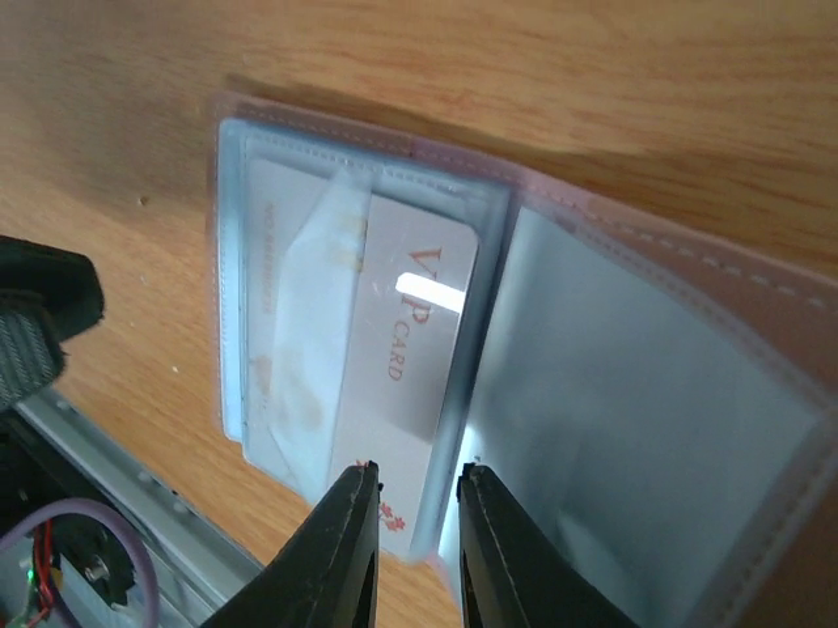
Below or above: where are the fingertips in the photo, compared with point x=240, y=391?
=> below
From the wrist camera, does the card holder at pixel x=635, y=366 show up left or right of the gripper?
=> right
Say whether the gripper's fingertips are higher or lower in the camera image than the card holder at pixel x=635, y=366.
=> lower
